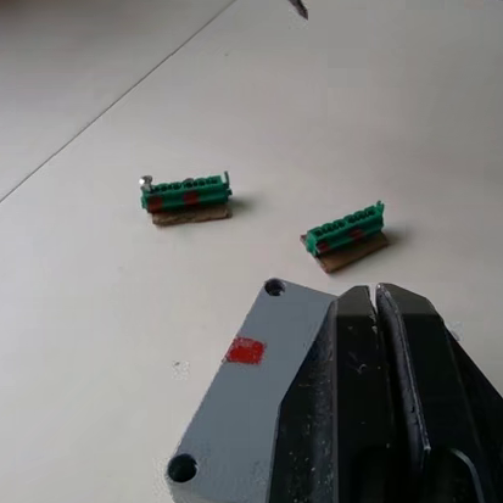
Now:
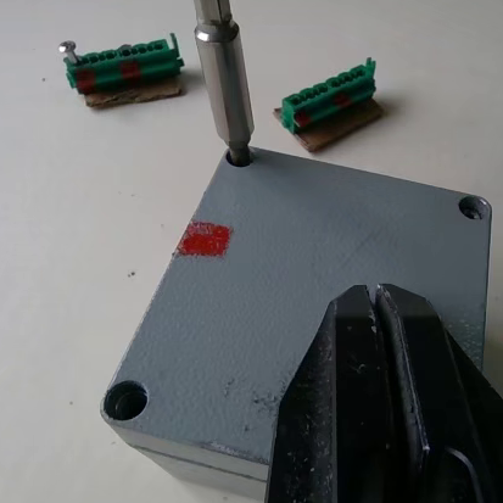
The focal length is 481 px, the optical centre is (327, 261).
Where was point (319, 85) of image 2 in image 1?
[338, 221]
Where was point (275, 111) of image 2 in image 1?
[301, 237]
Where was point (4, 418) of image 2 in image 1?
[69, 475]
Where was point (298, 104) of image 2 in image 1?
[321, 235]
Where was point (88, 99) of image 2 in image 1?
[154, 217]
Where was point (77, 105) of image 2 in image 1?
[145, 223]
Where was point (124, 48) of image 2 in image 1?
[188, 181]
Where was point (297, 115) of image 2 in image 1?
[319, 243]
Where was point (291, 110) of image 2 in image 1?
[314, 239]
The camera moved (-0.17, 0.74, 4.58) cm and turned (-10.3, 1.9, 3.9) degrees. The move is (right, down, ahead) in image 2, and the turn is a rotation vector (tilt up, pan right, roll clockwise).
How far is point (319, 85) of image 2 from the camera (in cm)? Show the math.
Match in image 1: (338, 221)
Lens distortion: small
Without the rotation = (338, 221) rotated by (10.3, -1.9, -3.9) degrees = (316, 132)
Disparity in y = 132 - 85 = 47 px
Pixels from centre = 132 - 261 = -129 px
Depth = (focal length * move down - pixels from centre * move ahead) / disparity = (481 * 0.74 - (-129) * 4.58) / 47 = (355.94 - (-590.82)) / 47 = 946.76 / 47 = 20.1 cm
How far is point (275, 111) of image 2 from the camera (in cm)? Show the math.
Match in image 1: (301, 237)
Lens distortion: small
Without the rotation = (301, 237) rotated by (10.3, -1.9, -3.9) degrees = (279, 151)
Disparity in y = 151 - 111 = 40 px
Pixels from centre = 151 - 261 = -110 px
Depth = (focal length * move down - pixels from centre * move ahead) / disparity = (481 * 0.74 - (-110) * 4.58) / 40 = (355.94 - (-503.8)) / 40 = 859.74 / 40 = 21.5 cm
